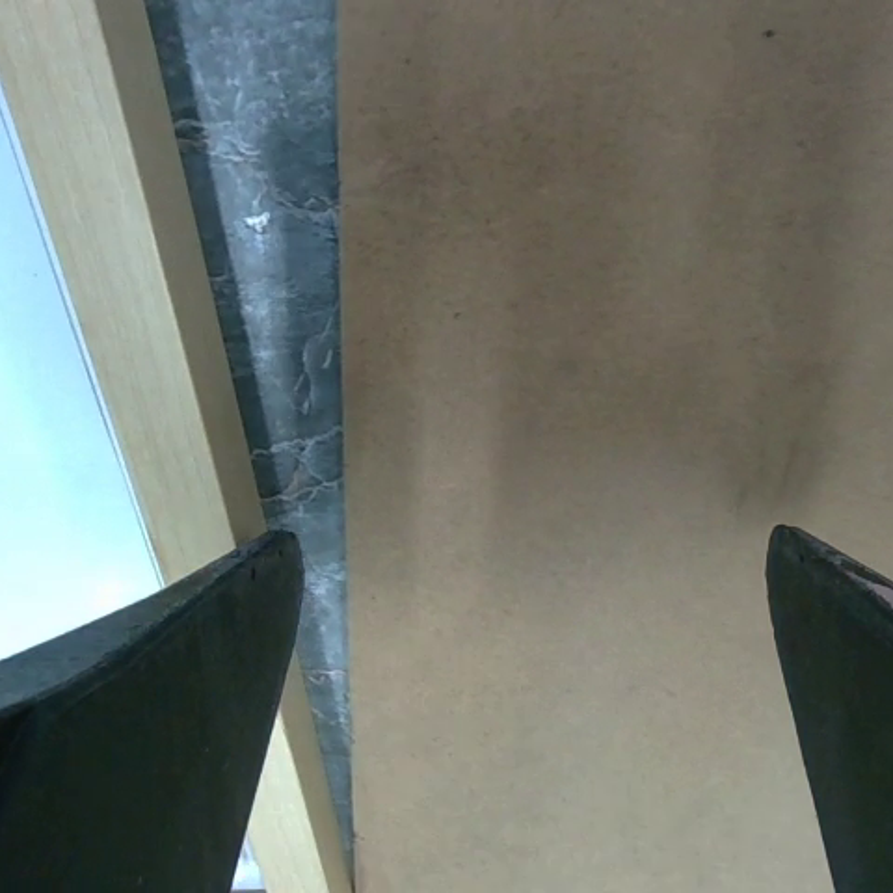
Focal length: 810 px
> gripper has to go left to reach the light wooden strip?
Options: Yes | No
Yes
> Tell me whether the jaws would still fall short of the light wooden strip once pushed 4 centimeters along their axis.
Options: No | Yes
No
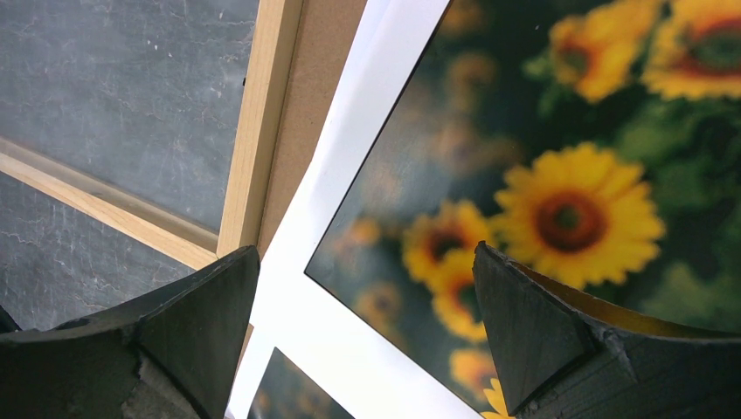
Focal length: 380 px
> gripper has to go left to reach the light wooden strip at (181, 239)?
Options: Yes | No
Yes
> Tell me whether the jaws would still fall short of the light wooden strip at (181, 239) once pushed 3.1 centimeters along their axis.
Options: No | Yes
Yes
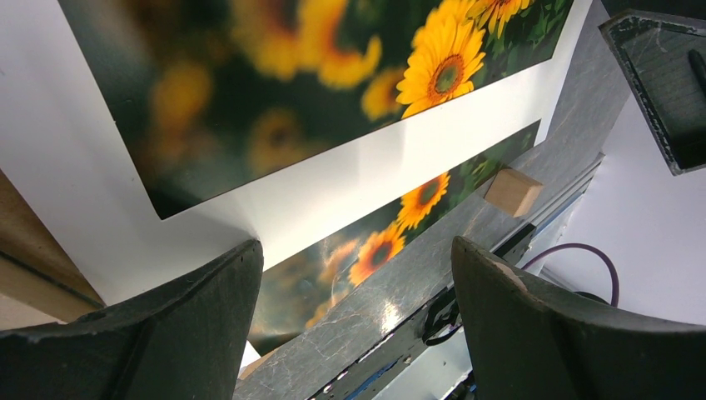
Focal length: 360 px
> gripper has to go left to reach the block?
Options: Yes | No
No
> Tell me whether the jaws would still fall short of the block once pushed 20 centimeters along their axis.
Options: Yes | No
No
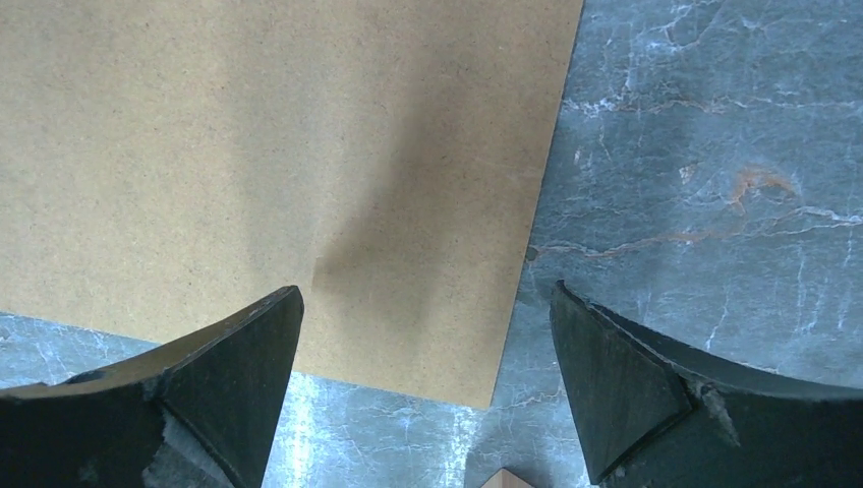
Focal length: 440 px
> gripper has to go left to reach the brown board at (255, 146)?
Options: No | Yes
Yes
> Tell me whether the jaws would still fall short of the brown board at (255, 146) once pushed 2 centimeters along their axis.
Options: No | Yes
Yes
